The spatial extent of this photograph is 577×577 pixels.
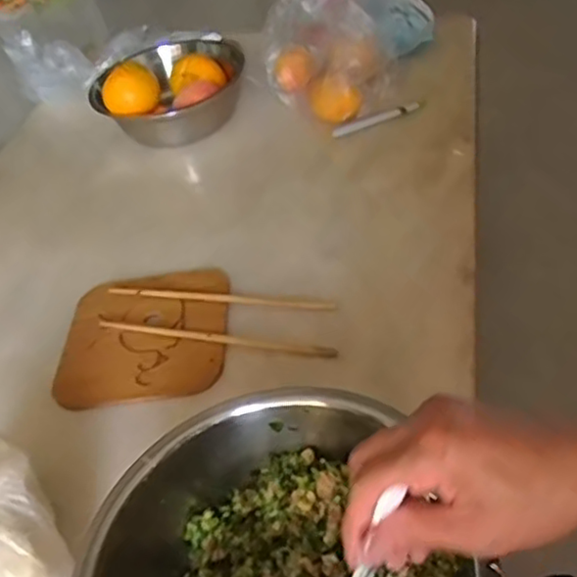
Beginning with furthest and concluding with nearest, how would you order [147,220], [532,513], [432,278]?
[147,220], [432,278], [532,513]

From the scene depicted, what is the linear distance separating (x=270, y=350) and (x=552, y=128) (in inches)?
47.27

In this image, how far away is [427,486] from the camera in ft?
0.936

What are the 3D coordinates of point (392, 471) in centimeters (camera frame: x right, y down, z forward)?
(4.7, 8.2, 29.1)

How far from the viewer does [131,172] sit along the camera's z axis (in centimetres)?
90.5

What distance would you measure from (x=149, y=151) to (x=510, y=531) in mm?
774

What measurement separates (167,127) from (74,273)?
0.241 m

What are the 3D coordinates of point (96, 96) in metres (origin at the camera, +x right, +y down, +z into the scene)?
(-0.256, -0.257, 0.878)

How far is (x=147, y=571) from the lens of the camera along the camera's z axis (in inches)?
17.67

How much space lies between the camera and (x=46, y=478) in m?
0.547

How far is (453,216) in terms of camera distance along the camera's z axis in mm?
704

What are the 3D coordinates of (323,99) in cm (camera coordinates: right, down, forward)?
(4.7, -25.1, 85.9)

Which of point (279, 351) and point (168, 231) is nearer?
point (279, 351)

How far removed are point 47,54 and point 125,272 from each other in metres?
0.492

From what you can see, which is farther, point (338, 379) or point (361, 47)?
point (361, 47)

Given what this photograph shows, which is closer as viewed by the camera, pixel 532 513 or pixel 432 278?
pixel 532 513

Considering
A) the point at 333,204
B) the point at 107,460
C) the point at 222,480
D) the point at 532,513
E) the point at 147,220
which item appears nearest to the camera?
the point at 532,513

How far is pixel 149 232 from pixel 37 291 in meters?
0.143

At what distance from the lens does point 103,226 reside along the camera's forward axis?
2.725 feet

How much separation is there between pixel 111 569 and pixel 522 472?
309mm

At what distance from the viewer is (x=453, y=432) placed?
0.282m

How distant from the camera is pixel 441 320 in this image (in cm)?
59.6

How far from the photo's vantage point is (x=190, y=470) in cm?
50.0
